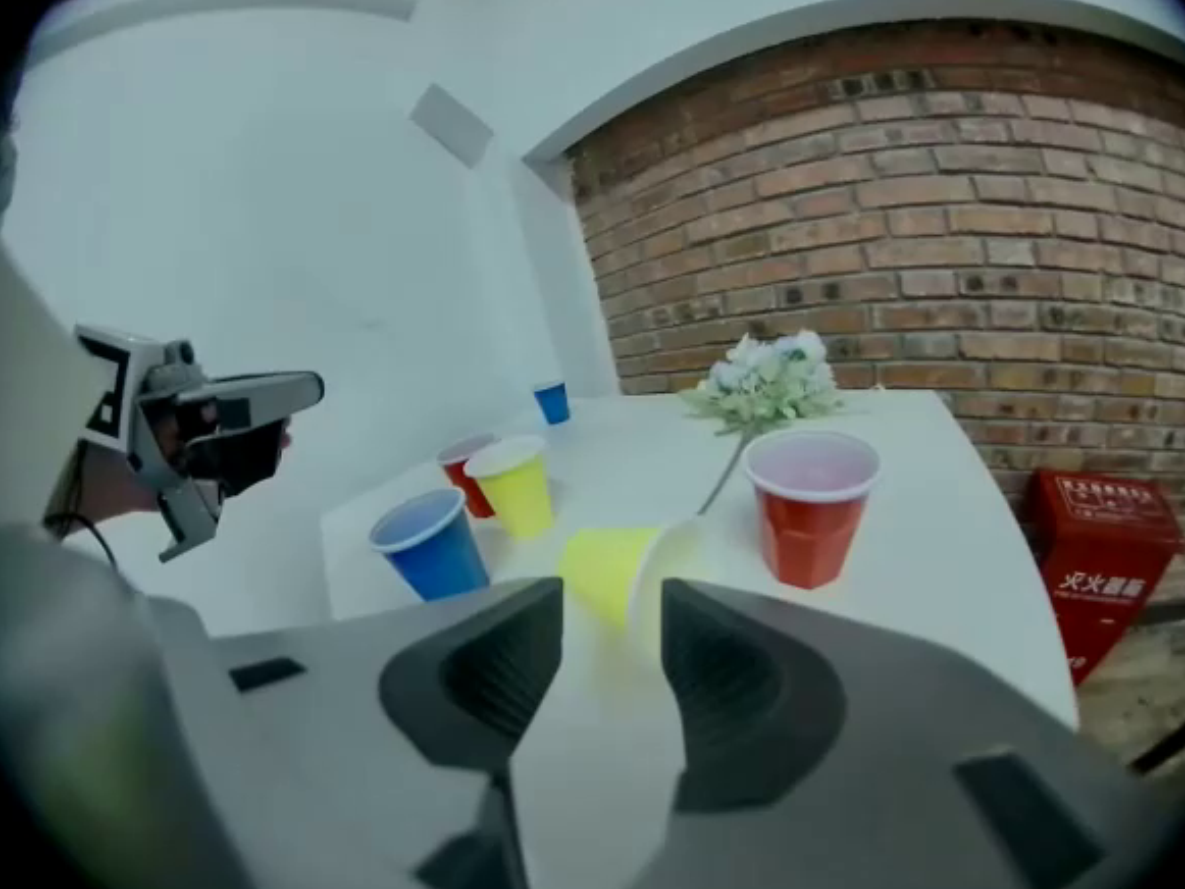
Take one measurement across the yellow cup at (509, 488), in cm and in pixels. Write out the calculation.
Actual size ~ 5.4 cm
Opposite edges: (482, 492), (547, 484)
Apparent size = sqrt((547 - 482)**2 + (492 - 484)**2) = 65 px
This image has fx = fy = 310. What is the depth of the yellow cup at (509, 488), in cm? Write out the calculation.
Depth = focal length * actual size / apparent size = 310 * 5.4 / 65 = 25.8 cm
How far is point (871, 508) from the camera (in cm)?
18.8
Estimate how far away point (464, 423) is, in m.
0.728
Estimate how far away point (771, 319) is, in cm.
61.0
